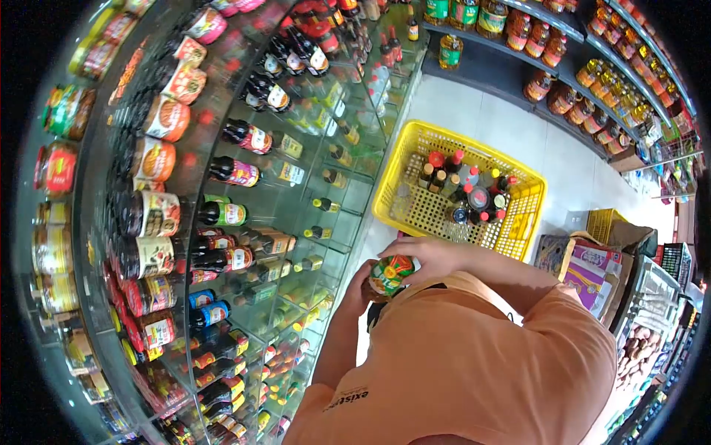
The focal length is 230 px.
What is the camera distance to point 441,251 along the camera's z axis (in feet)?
1.297

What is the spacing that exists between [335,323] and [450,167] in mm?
698

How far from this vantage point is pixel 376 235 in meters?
1.617

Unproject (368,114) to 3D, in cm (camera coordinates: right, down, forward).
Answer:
(2.4, -54.9, 101.9)

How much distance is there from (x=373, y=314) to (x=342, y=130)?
2.528 ft

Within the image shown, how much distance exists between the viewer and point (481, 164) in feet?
2.807

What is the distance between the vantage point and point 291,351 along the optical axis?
45.12 inches

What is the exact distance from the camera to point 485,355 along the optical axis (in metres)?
0.212

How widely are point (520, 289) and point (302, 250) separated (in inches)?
47.95

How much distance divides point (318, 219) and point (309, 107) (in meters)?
0.859

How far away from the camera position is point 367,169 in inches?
52.39

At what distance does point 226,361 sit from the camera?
0.541 meters

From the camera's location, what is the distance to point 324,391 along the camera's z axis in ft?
1.217

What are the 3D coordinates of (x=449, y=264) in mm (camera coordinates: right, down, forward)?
(155, 68, 388)

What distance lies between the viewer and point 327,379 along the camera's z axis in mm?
463

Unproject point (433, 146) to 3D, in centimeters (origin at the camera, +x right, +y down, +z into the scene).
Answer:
(27.8, -32.0, 84.3)
